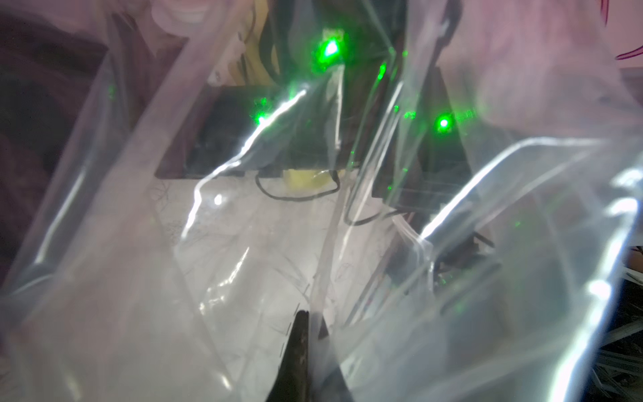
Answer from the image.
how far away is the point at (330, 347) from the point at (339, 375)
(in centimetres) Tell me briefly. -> Best guess: 1.1 cm.
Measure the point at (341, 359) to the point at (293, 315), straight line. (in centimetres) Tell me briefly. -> Somewhere around 7.4 cm.
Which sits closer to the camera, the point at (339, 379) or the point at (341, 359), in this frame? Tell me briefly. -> The point at (339, 379) is the nearer one.
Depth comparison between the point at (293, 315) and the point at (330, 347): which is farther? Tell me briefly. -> Probably the point at (293, 315).
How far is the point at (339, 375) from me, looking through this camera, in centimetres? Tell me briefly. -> The depth is 6.4 cm.
